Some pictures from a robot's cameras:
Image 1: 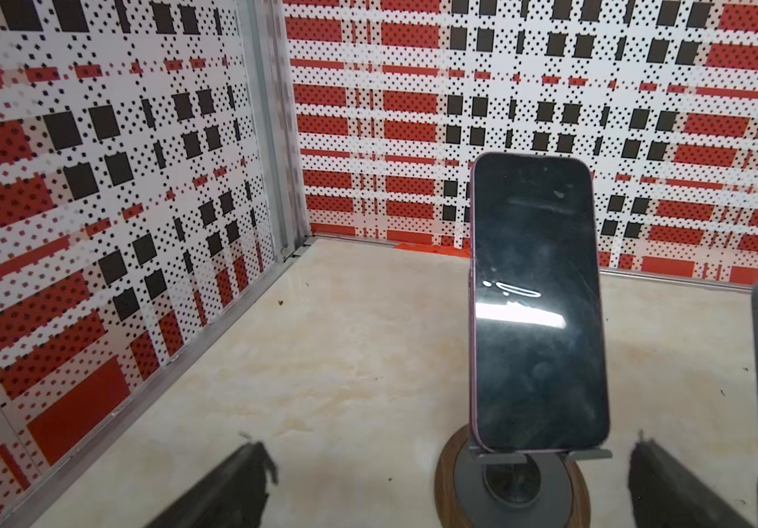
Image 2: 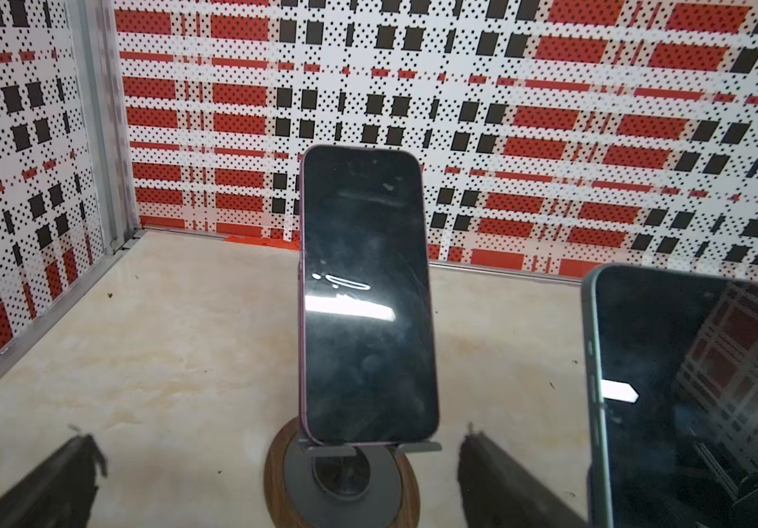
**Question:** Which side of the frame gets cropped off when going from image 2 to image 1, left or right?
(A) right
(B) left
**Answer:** A

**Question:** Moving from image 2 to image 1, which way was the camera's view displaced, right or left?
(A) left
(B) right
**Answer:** A

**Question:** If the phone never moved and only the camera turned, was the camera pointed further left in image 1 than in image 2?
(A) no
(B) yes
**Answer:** B

